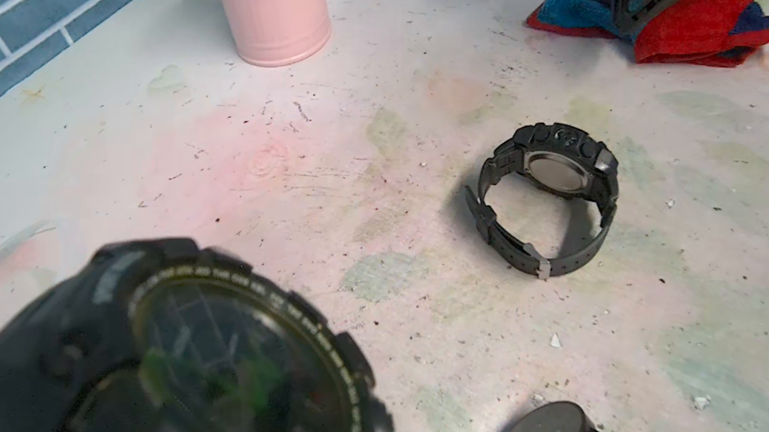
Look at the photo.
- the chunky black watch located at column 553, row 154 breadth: 3.0 in.
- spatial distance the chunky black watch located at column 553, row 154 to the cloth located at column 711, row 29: 7.0 in.
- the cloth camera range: 13.0 in.
